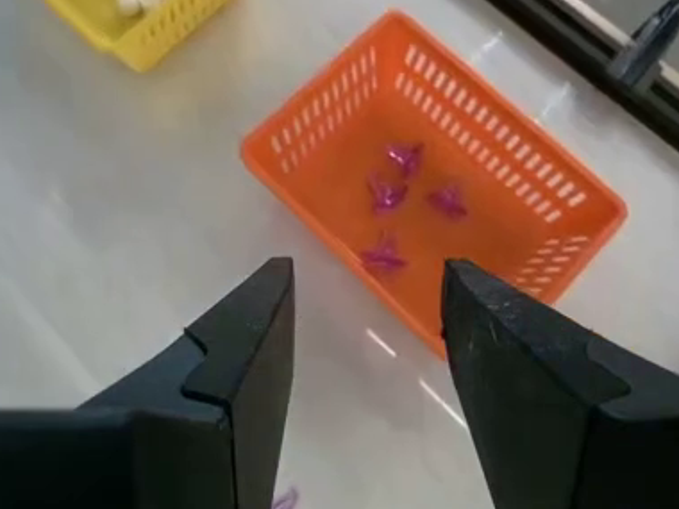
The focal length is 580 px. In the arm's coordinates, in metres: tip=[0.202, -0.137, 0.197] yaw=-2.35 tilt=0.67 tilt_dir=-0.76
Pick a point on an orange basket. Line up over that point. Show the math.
Orange basket: pixel (438, 188)
Spot straight below the gripper: (355, 352)
Offset right in the image ≈ 0.047 m
Offset up in the image ≈ 0.087 m
Image right, in the arm's axes = (cos(yaw), sin(yaw)) = (cos(-2.35), sin(-2.35)) = (-0.703, -0.711)
Image up, in the arm's axes = (-sin(yaw), cos(yaw)) = (0.711, -0.703)
Move = offset right × image right + offset up × image up = 0.047 × (-0.703, -0.711) + 0.087 × (0.711, -0.703) = (0.029, -0.095) m
Goal = tip + move = (0.202, -0.137) + (0.029, -0.095) = (0.231, -0.232) m
Length of the move = √(0.029² + (-0.095)²) = 0.099 m
Lined up already (within 0.02 m)? 0.099 ≥ 0.02, so no
